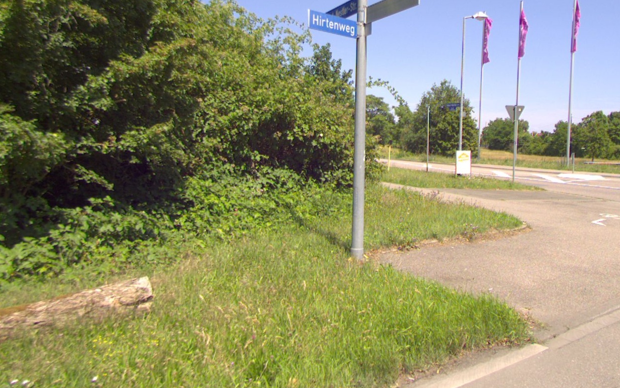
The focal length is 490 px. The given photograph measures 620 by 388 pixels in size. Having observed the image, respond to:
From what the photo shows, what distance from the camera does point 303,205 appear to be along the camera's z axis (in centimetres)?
1026

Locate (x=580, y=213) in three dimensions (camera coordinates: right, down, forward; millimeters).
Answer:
(6019, 415, 10758)

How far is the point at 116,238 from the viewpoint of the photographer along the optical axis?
705cm

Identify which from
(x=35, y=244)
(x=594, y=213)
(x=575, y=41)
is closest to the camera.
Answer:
(x=35, y=244)

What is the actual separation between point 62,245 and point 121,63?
254 cm

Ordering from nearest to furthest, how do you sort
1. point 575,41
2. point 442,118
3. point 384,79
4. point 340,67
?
point 384,79 < point 340,67 < point 575,41 < point 442,118

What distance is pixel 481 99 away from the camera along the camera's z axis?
39.1 metres

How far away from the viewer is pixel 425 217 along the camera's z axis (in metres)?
8.35

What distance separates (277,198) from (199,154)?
210 centimetres

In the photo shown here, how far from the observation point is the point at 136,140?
684 cm

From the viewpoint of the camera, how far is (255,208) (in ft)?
28.6

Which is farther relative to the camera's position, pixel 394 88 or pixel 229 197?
pixel 394 88

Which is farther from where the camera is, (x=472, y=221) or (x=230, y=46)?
(x=230, y=46)

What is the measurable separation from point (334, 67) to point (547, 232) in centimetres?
2097

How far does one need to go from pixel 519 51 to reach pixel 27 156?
119 feet

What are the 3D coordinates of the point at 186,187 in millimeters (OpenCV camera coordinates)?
(-2284, -124, 9283)

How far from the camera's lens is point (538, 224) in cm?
888

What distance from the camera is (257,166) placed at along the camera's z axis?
11.4m

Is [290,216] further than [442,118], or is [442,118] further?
[442,118]

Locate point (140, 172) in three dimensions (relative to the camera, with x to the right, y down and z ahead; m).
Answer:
(-3.94, -0.50, 11.64)

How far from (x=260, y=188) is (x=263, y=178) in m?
0.22

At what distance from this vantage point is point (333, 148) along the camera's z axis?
1210 centimetres

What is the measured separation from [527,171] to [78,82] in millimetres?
25318
